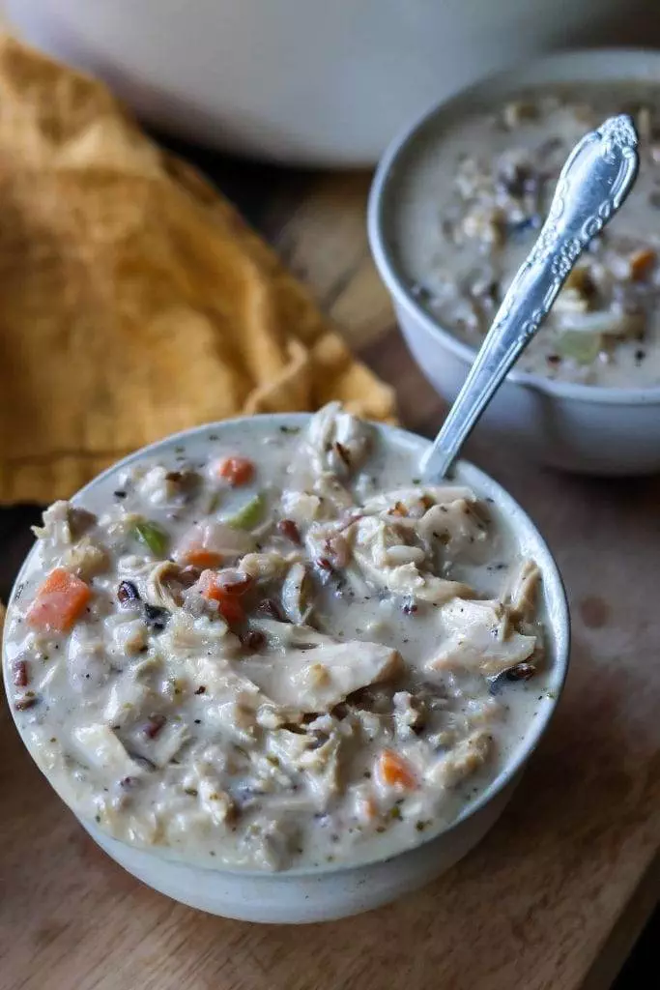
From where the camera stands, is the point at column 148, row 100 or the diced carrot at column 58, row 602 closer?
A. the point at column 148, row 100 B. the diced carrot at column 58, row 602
B
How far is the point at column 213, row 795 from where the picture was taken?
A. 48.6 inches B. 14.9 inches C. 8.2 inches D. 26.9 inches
B
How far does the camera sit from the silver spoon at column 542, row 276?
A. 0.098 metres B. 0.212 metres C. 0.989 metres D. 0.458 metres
D
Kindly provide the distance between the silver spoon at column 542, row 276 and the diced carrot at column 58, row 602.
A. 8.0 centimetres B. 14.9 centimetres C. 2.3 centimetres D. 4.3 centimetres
B
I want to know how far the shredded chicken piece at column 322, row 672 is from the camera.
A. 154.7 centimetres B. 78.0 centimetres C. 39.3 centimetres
C
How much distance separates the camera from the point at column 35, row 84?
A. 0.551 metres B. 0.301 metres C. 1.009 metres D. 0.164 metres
A
